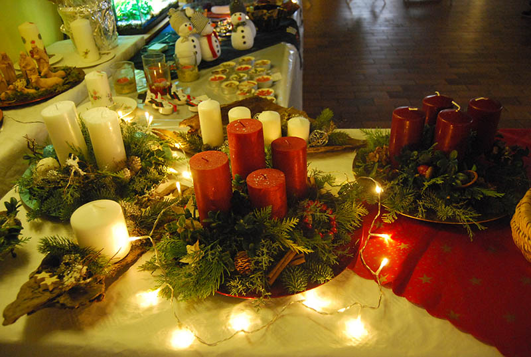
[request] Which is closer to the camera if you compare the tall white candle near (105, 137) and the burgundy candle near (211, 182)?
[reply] The burgundy candle, it seems.
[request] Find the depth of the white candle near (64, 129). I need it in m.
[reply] About 1.081 m from the camera.
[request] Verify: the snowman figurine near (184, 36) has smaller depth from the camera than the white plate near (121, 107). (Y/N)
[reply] N
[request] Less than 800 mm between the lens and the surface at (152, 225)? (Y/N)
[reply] N
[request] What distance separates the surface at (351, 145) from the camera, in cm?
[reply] Looks like 128.7 cm.
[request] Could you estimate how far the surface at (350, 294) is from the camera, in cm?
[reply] The camera is 92.9 cm from the surface at (350, 294).
